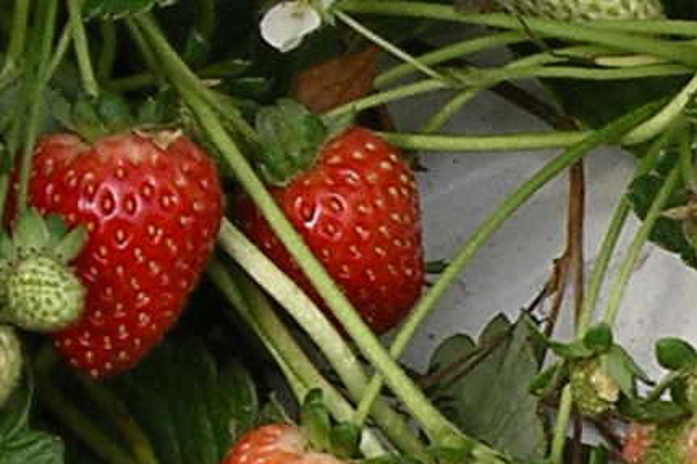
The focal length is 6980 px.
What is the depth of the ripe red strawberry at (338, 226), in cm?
115.1
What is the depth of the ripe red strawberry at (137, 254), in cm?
112.6
